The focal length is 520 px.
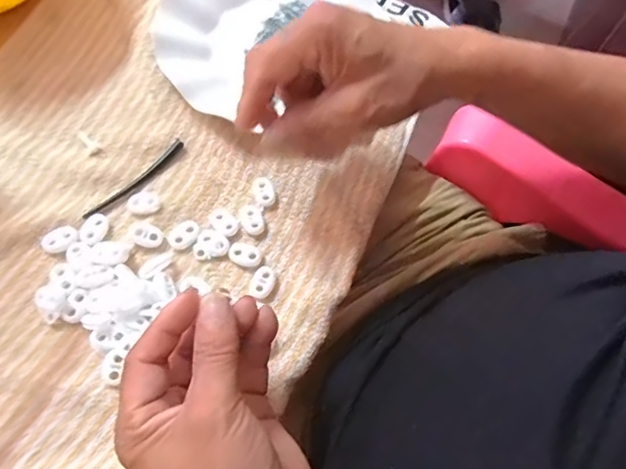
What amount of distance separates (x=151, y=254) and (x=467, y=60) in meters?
0.238

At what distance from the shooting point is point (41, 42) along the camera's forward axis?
428 mm

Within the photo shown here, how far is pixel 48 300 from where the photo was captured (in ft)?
1.106

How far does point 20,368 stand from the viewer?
0.329 meters

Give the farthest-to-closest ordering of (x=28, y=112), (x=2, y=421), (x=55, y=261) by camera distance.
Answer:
(x=28, y=112) → (x=55, y=261) → (x=2, y=421)

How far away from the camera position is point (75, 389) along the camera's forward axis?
1.070 ft

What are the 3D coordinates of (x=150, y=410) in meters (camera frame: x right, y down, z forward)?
(-0.079, 0.086, 0.257)

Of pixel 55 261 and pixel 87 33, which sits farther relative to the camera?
pixel 87 33

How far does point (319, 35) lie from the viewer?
0.276 m

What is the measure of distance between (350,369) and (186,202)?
16.5 centimetres

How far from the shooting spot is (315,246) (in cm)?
37.2

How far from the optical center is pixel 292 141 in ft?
1.030

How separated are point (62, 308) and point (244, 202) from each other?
0.444 feet

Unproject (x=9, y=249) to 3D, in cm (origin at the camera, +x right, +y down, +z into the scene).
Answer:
(-20.0, 1.0, 35.5)

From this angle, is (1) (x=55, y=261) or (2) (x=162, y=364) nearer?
(2) (x=162, y=364)

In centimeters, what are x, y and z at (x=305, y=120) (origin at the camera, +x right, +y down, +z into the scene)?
(-0.4, -6.7, 30.4)

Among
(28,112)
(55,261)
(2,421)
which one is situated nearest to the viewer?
(2,421)

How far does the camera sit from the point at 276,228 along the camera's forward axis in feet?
1.229

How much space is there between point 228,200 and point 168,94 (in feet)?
0.337

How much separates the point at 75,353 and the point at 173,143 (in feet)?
0.526

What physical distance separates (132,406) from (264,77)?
0.185 metres

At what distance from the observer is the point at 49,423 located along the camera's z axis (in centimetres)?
31.8

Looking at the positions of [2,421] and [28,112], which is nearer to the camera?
[2,421]
